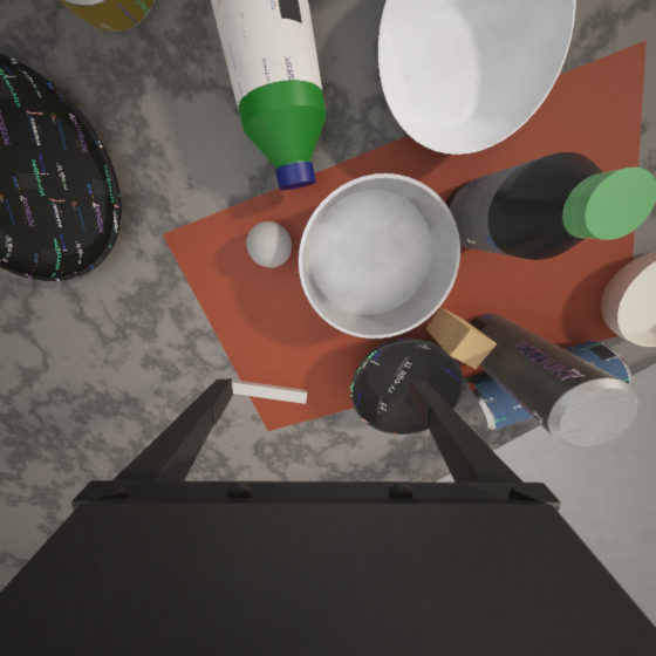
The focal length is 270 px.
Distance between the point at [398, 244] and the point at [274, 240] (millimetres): 116
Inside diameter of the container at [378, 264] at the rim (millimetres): 122
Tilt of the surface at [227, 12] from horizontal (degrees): 36
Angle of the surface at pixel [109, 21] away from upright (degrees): 1
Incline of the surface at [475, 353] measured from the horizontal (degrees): 0
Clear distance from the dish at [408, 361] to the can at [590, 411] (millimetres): 17
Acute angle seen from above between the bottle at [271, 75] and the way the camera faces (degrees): 13
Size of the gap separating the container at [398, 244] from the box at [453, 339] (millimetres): 30
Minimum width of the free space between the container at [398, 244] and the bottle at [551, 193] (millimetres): 9
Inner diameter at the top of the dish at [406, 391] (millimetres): 109
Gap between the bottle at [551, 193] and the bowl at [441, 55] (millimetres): 18
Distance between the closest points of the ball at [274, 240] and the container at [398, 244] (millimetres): 12
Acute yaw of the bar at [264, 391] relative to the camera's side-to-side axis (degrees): 9
